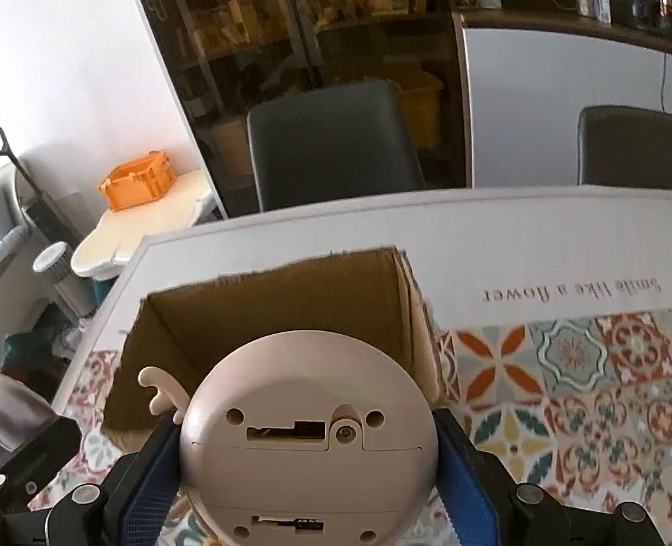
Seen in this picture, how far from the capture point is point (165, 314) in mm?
337

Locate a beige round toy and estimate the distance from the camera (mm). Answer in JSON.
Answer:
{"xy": [308, 449], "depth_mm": 85}

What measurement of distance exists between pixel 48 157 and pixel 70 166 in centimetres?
15.0

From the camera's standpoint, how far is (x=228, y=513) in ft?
0.276

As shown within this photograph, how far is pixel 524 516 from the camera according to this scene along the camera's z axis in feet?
0.206

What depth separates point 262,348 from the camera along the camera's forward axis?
0.093 meters

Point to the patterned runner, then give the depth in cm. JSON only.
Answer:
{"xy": [619, 385], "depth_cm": 32.4}

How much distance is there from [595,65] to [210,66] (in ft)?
3.725

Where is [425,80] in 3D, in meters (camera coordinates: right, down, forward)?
(0.297, -0.629, 1.145)

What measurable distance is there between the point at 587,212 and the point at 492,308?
0.291m

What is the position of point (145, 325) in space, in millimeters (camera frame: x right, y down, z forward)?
(-171, 44, 320)

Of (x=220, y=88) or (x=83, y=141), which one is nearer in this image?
(x=220, y=88)

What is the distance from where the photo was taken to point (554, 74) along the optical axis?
834 mm

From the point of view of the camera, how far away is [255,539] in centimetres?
8.4

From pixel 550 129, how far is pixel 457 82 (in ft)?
0.989

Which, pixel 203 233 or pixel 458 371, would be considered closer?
pixel 458 371

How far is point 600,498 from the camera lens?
0.814 ft

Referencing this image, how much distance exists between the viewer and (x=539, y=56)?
81.3cm

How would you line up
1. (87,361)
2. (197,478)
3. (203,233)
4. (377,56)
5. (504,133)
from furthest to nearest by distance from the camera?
(377,56) > (504,133) > (203,233) > (87,361) > (197,478)
